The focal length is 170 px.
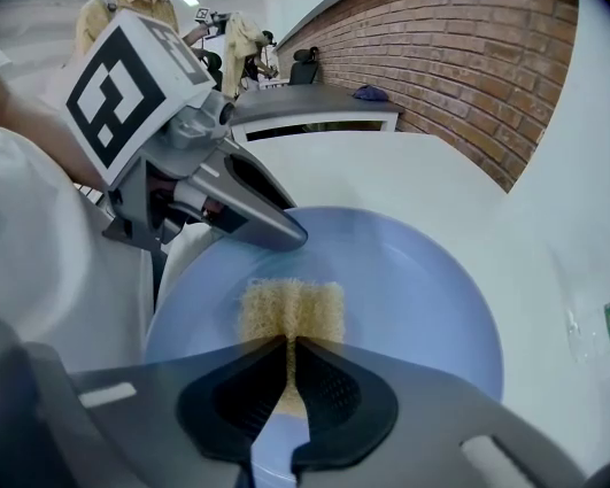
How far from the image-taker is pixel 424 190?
0.786 ft

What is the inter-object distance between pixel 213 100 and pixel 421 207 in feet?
0.858

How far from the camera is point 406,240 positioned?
144mm

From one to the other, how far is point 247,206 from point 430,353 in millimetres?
174

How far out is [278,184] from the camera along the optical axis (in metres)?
0.162

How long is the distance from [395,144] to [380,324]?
14.98 inches

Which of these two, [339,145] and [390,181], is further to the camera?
[339,145]

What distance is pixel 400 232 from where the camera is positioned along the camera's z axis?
14.5 centimetres

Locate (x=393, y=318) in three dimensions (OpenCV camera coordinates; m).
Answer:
(0.073, 0.060, 0.127)

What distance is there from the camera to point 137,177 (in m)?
0.064

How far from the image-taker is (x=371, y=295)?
14.0 cm

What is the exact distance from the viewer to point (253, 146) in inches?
13.29

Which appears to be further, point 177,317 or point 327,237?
point 327,237

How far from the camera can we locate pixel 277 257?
16.3cm

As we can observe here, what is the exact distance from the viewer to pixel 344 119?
2.189 ft

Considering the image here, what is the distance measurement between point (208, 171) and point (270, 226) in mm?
57

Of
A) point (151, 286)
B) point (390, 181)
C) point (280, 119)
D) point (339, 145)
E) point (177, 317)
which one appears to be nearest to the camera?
point (177, 317)

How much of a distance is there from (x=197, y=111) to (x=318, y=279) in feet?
0.532

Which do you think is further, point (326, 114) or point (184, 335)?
point (326, 114)

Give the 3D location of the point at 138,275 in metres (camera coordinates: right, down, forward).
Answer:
(-0.174, 0.031, 0.135)

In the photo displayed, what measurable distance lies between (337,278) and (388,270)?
0.154 feet

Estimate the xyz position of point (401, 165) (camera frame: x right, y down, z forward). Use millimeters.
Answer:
(176, -142, 281)

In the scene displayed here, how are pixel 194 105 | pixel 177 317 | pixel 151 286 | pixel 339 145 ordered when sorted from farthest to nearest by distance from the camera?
pixel 339 145
pixel 151 286
pixel 177 317
pixel 194 105
